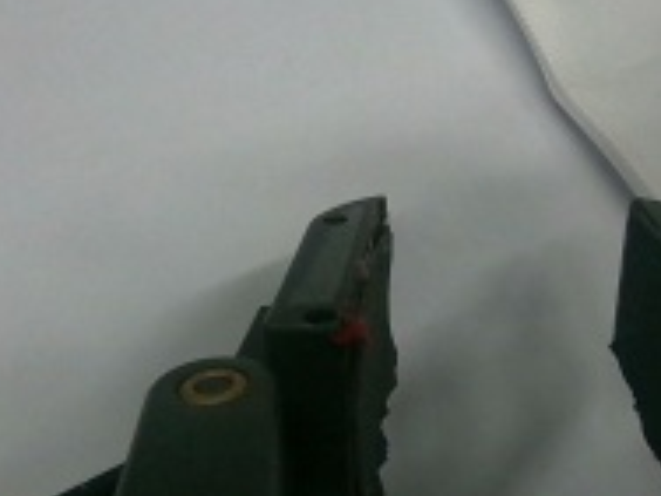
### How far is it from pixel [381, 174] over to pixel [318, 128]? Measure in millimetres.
15 millimetres

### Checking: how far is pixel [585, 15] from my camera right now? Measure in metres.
0.147 metres

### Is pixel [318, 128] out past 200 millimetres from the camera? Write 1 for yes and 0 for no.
0

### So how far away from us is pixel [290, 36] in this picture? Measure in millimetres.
148 millimetres

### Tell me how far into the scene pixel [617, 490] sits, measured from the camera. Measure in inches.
4.3 inches

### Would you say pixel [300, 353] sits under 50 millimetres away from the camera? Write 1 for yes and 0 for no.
0

